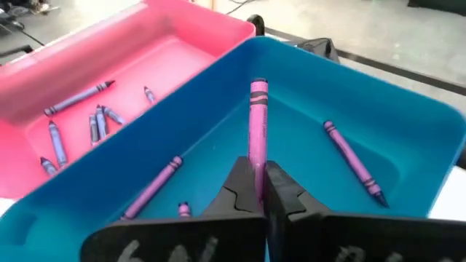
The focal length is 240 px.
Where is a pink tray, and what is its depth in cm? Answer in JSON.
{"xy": [153, 46], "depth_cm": 35.7}
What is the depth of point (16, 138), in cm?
25.1
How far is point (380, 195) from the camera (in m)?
0.183
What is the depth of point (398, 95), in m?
0.181
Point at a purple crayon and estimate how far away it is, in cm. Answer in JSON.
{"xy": [365, 177], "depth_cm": 19.3}
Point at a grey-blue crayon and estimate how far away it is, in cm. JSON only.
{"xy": [54, 129], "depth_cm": 26.4}
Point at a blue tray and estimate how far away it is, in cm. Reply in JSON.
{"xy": [403, 130], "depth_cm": 19.5}
